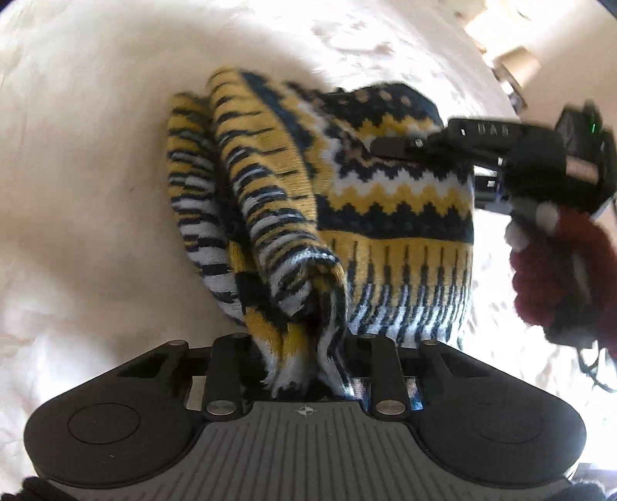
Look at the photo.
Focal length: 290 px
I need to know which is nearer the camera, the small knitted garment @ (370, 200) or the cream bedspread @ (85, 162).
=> the cream bedspread
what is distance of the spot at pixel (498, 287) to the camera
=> 30.6 cm
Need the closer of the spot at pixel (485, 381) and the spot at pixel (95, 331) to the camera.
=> the spot at pixel (485, 381)
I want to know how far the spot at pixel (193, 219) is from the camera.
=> 12.4 cm
